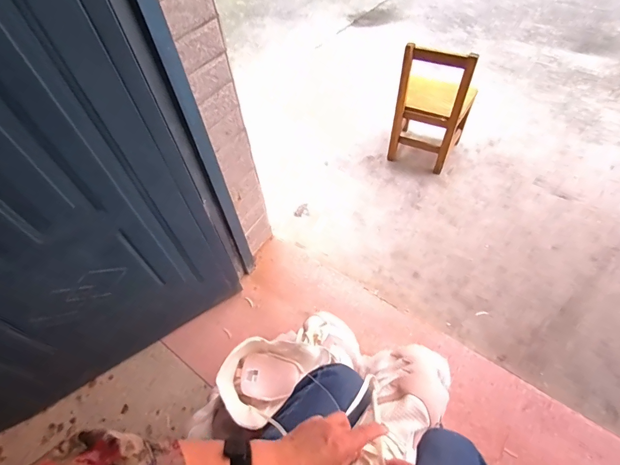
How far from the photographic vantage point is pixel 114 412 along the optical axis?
943mm

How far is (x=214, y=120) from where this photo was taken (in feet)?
2.636

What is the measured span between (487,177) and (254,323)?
114.6 cm

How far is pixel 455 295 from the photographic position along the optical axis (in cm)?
112.6

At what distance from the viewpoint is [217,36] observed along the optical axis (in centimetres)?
70.9

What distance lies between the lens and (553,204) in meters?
1.404

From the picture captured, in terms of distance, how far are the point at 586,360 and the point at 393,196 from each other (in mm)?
808

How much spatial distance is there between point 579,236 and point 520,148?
54.1cm

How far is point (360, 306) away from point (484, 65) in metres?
1.956

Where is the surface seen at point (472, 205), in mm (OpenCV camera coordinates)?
(642, -108, 1394)

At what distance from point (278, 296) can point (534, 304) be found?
797 millimetres

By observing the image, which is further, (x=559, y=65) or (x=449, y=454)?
(x=559, y=65)

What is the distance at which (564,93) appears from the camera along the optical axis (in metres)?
1.957

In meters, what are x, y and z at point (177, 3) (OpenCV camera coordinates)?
(-0.232, -0.402, 0.617)

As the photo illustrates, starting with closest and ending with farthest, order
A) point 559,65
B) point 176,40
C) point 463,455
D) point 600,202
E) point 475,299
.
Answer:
point 463,455, point 176,40, point 475,299, point 600,202, point 559,65

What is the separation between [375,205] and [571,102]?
135.8 cm

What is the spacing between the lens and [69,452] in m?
0.311

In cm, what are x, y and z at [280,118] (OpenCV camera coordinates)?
(-14.6, -55.8, 172.3)

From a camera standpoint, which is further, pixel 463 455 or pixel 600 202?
pixel 600 202

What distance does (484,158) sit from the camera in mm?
1591

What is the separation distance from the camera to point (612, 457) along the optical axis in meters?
0.838

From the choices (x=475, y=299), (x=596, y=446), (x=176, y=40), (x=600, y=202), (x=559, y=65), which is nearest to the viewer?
(x=176, y=40)

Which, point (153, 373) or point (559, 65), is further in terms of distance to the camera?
point (559, 65)
